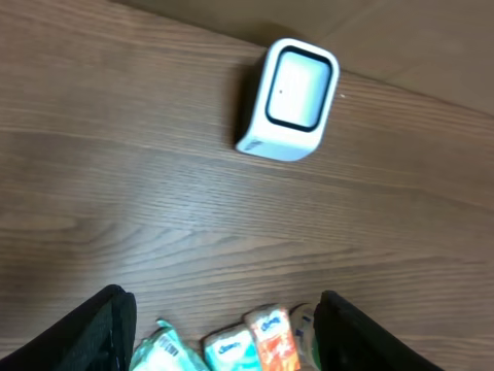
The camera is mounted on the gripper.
Question: From the wrist cam's point of view, where is the teal packet seen at 163,355 relative to the gripper's aim, horizontally and vertically?
Answer: 62 mm left and 243 mm down should do it.

Question: Should you shift left or right to be lined up with the snack bag seen at 268,323?
Answer: Pretty sure it's right.

Question: What's the z-distance of the teal packet seen at 163,355 from the camera?
Answer: Its depth is about 352 mm.

